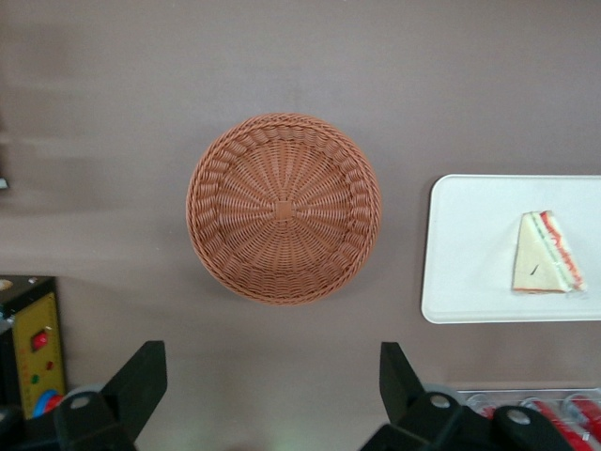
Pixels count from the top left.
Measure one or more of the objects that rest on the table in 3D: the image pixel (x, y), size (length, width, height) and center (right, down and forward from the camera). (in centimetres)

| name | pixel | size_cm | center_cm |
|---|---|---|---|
| brown wicker basket | [283, 209] | [28.4, 28.3, 5.7] | [-2.6, -2.2, 57.5] |

